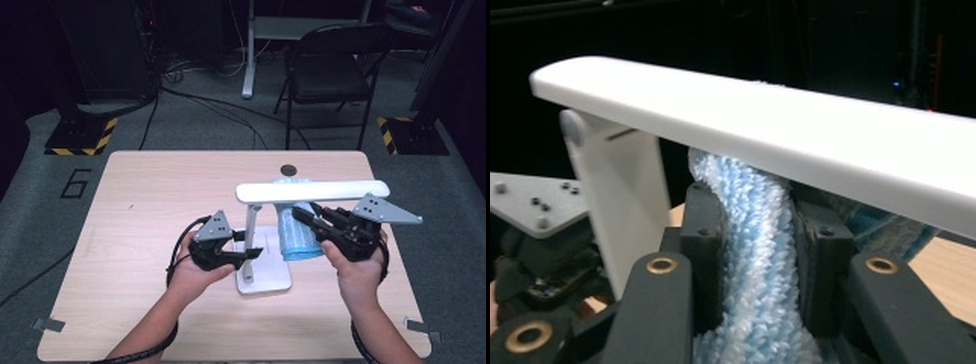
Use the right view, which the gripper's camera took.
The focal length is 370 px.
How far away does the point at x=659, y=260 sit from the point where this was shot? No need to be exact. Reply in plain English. Looks like 7cm.
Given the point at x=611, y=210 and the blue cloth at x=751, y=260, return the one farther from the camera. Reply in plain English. The point at x=611, y=210, by depth.
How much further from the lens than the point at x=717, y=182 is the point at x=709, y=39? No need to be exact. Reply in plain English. About 137cm further away.
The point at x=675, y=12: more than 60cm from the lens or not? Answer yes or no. Yes.
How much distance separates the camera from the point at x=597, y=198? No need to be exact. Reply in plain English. 16cm, roughly.
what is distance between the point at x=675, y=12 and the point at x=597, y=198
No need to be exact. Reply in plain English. It comes to 133cm.
